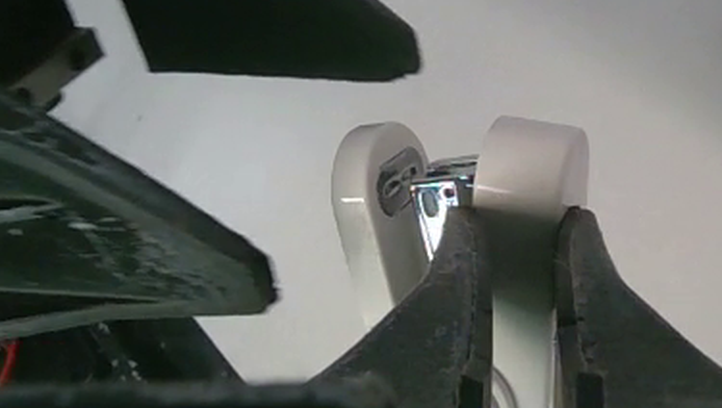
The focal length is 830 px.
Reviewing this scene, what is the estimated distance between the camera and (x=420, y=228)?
0.160 m

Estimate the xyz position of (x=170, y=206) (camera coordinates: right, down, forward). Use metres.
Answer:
(-0.029, 0.000, 0.143)

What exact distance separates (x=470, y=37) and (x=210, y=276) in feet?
0.937

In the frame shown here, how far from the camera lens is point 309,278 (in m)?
0.425

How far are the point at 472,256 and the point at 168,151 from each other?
41.4cm

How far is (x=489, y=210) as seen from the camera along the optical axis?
13.7 cm

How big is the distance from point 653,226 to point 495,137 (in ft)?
0.685

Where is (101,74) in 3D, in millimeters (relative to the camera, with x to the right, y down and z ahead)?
(-162, -85, 569)

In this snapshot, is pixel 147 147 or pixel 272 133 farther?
pixel 147 147

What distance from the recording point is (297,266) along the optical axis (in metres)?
0.431

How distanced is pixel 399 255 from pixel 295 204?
0.288 m

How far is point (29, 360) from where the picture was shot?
51.8cm

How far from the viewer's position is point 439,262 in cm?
11.3

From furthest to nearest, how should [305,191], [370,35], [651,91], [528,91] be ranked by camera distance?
[305,191], [528,91], [651,91], [370,35]

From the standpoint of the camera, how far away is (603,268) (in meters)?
0.109

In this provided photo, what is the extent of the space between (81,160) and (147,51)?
3.83 inches

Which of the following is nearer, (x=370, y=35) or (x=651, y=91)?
(x=370, y=35)

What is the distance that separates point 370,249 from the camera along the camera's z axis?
15.5 centimetres

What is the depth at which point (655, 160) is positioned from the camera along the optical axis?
1.086 feet

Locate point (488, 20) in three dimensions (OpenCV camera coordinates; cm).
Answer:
(6.3, -9.1, 40.1)

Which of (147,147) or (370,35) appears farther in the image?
(147,147)

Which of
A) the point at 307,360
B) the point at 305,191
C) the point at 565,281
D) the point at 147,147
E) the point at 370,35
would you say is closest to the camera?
the point at 565,281

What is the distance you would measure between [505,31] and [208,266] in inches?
11.09
